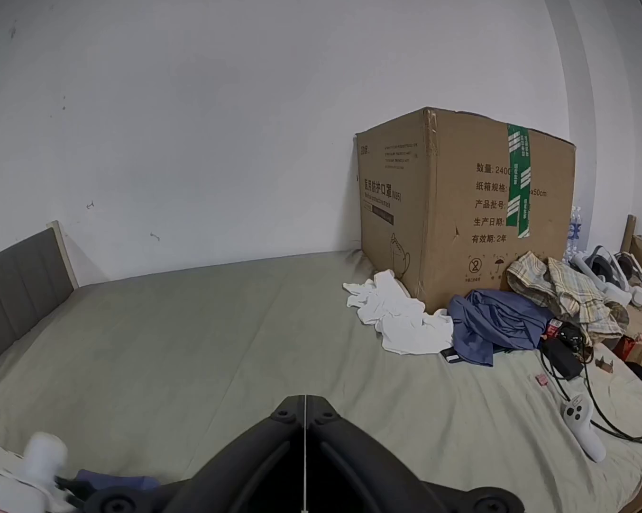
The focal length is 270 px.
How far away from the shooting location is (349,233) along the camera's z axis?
1188 millimetres

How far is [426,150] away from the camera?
512mm

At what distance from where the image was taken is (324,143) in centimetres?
105.1

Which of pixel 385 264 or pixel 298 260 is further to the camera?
pixel 298 260

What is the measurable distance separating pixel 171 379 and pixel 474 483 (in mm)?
576

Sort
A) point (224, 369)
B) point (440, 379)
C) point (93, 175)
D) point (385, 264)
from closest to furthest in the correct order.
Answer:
point (440, 379), point (224, 369), point (385, 264), point (93, 175)

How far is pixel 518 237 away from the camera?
0.585 metres

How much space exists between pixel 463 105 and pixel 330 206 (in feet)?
2.638

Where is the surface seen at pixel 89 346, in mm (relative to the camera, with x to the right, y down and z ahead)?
(-669, 242, 555)

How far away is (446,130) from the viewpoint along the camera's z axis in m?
0.490

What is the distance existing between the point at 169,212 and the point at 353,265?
813 millimetres

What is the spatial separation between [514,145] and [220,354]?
842mm

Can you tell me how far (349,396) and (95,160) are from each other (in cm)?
138.7

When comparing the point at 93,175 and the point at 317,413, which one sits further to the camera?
the point at 93,175

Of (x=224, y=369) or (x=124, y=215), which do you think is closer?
(x=224, y=369)

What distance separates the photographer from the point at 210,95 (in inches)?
36.35

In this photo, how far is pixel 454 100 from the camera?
1.020 metres

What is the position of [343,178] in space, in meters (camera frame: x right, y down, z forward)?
(0.098, -0.330, 1.107)

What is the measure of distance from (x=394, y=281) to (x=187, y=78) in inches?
43.76

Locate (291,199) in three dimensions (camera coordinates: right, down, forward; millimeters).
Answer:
(-121, -241, 1110)

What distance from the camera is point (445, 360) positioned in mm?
487

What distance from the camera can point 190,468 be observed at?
0.917 feet

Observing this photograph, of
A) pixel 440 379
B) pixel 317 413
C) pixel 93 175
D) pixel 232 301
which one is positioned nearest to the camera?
pixel 317 413
